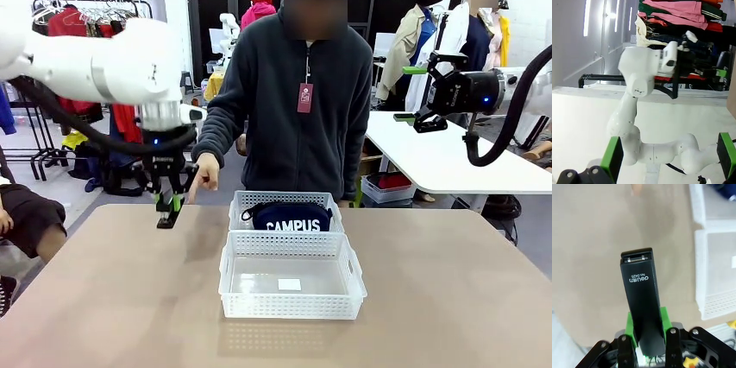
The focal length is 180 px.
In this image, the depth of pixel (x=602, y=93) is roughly 2.00 m.
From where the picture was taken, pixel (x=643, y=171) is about 2.29 m away.
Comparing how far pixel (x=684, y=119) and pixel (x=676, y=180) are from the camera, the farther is pixel (x=676, y=180).
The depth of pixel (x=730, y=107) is 0.91 m.
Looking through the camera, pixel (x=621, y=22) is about 4.90 m away.
